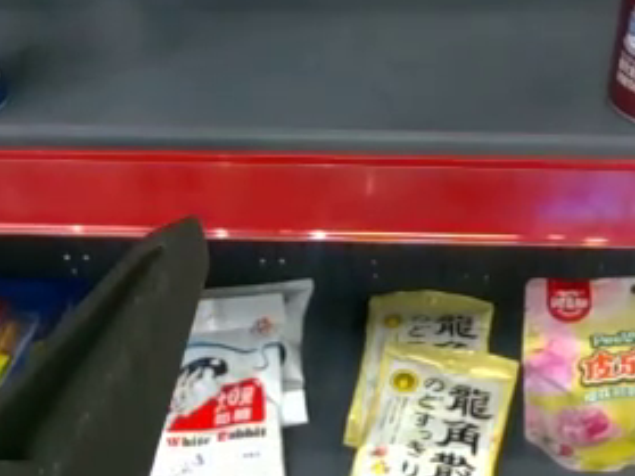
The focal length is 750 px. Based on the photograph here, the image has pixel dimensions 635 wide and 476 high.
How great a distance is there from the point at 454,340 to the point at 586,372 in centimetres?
18.7

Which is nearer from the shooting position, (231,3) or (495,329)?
(231,3)

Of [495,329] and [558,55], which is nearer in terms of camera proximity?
[558,55]

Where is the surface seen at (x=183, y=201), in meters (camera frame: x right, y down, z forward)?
(-0.061, -0.016, 0.363)

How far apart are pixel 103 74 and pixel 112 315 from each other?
0.337 m

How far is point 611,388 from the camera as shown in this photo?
60.3 cm

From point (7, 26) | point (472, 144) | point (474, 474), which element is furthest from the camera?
point (474, 474)

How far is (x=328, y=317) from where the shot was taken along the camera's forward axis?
2.725 feet

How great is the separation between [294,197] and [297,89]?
6.5 centimetres

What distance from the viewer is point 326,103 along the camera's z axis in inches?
14.69

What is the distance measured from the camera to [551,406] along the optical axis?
0.634 meters

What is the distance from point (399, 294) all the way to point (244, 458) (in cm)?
24.4

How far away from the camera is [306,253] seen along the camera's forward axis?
83.6 cm

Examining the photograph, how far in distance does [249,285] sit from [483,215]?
55.1cm

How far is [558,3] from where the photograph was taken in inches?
17.30

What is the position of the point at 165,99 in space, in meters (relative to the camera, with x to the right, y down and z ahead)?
(-0.074, -0.069, 0.392)

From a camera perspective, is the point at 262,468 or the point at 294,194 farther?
the point at 262,468

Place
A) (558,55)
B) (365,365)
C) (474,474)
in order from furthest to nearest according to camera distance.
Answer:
1. (365,365)
2. (474,474)
3. (558,55)

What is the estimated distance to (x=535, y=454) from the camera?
2.263ft

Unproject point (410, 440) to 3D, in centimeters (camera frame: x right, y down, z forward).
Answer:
(8.7, 18.9, 68.6)

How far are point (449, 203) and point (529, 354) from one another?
31.0 cm

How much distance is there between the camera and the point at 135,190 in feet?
1.205

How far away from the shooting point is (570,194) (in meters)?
0.329
